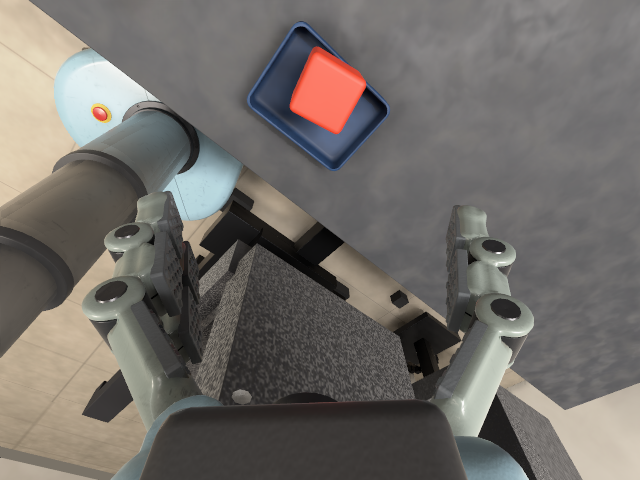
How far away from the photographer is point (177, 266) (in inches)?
4.31

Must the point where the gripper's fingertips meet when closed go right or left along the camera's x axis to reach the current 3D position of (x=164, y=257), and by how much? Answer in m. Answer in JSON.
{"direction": "left", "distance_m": 0.046}

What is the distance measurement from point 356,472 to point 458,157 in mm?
400

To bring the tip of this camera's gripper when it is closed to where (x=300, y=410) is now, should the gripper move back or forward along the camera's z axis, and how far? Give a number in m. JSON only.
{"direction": "back", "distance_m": 0.111}

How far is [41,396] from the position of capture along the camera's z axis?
2.103 m

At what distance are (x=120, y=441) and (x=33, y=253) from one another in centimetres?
289.9

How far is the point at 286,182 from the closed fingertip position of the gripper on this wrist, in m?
0.259

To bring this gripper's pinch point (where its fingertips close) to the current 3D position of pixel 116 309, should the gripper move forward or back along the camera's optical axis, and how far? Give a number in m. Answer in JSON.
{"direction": "back", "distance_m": 0.066}

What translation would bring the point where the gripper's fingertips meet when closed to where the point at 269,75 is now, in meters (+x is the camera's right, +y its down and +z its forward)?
(-0.049, -0.158, 0.172)

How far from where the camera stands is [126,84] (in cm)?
77.1

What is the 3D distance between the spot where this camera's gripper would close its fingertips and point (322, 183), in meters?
0.257

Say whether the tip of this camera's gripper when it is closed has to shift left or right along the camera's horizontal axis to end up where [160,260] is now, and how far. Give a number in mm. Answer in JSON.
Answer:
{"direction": "left", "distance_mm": 47}

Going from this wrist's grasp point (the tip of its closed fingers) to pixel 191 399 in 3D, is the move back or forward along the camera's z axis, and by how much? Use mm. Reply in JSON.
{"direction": "back", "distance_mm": 86}

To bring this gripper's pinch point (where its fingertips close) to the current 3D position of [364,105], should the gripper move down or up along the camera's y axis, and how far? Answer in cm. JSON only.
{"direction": "up", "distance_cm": 13.6}

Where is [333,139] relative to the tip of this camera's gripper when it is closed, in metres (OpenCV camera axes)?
(0.016, -0.107, 0.211)

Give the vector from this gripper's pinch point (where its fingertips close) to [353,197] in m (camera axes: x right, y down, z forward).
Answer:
(0.044, -0.049, 0.261)

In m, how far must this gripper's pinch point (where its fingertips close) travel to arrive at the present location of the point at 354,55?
0.245

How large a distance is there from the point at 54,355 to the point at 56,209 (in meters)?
1.939

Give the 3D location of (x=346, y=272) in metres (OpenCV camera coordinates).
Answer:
(0.124, 0.152, 1.489)

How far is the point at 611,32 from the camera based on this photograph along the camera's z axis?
0.999 ft
